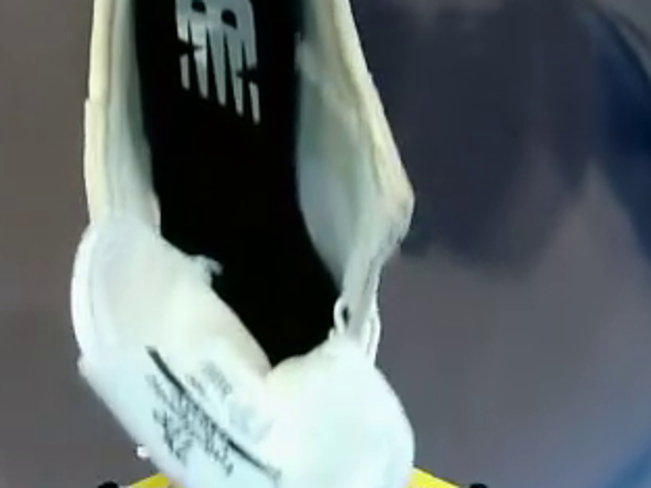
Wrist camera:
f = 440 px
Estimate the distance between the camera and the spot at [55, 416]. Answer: Roughly 215 mm.
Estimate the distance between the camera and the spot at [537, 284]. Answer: Roughly 247 mm.
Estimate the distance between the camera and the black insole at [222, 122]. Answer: Roughly 162 mm.
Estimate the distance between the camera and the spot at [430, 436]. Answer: Roughly 262 mm.
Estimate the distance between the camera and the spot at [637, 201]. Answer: Roughly 247 mm.
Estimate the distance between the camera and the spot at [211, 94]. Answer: Roughly 157 mm.
